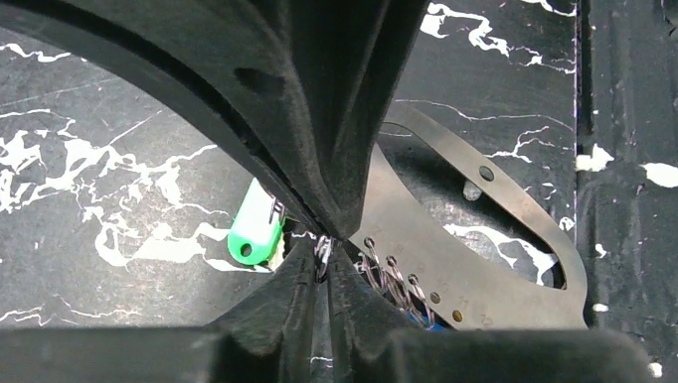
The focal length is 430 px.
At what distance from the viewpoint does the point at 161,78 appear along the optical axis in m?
0.077

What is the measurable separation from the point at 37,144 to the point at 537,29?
10.64 inches

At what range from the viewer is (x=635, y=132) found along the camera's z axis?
8.54 inches

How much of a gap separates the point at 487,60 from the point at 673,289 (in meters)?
0.137

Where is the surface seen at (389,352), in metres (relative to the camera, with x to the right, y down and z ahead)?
(0.004, 0.012, 0.033)

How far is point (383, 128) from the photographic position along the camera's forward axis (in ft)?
0.703

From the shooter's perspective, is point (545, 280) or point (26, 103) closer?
point (545, 280)

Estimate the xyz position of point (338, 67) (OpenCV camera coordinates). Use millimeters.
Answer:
(0, -27, 95)

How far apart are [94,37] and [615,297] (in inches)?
8.32

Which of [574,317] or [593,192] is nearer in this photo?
[574,317]

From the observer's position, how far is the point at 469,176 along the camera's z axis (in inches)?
7.58

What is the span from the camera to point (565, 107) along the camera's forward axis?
0.717 ft

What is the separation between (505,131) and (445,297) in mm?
95

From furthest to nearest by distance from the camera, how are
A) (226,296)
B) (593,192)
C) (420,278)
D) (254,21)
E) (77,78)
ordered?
1. (77,78)
2. (593,192)
3. (226,296)
4. (420,278)
5. (254,21)

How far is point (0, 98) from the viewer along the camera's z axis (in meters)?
0.224

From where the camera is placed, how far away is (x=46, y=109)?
221 mm

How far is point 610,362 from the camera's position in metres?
0.032

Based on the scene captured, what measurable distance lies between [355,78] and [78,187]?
171 millimetres

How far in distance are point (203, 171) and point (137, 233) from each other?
0.042m

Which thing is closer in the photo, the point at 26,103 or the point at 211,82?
the point at 211,82

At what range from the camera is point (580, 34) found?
236mm

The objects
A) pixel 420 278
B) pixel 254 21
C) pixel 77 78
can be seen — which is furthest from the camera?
pixel 77 78

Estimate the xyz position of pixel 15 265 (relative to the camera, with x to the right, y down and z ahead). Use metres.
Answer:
(-0.149, 0.034, 0.191)
